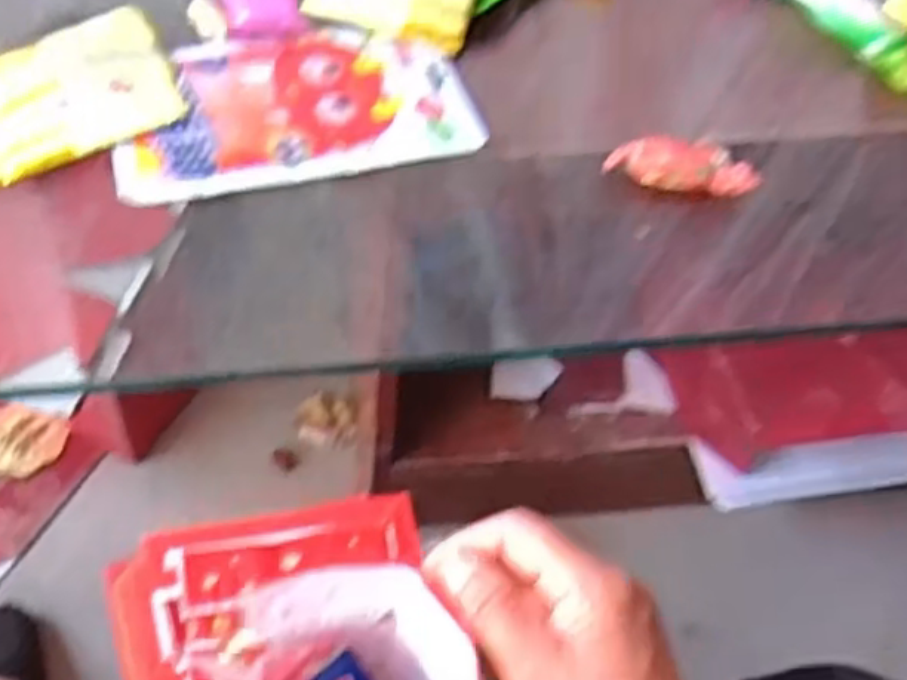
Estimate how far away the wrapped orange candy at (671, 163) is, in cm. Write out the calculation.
Edges: (605, 157), (761, 177)
Physical size ≈ 7.7 cm
Size in pixels = √((761 − 605)² + (177 − 157)²) = 157 px
Focal length ≈ 960 px
Depth = focal length × physical size / size in pixels = 960 × 7.7 / 157 = 47.1 cm
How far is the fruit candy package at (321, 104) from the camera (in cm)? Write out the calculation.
Edges: (110, 156), (469, 97)
Physical size ≈ 19.5 cm
Size in pixels = √((469 − 110)² + (156 − 97)²) = 364 px
Depth = focal length × physical size / size in pixels = 960 × 19.5 / 364 = 51.4 cm
